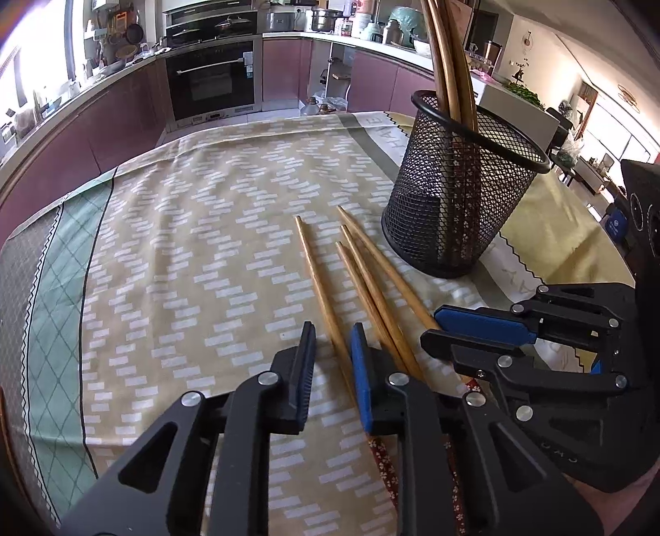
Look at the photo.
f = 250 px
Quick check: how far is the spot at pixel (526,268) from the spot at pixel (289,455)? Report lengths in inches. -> 8.8 in
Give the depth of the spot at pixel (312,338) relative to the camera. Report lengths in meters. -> 0.112 m
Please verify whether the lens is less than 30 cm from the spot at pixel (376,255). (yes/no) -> Yes
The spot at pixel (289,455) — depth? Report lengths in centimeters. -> 9.2 cm
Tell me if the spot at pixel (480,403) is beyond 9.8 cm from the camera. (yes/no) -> No
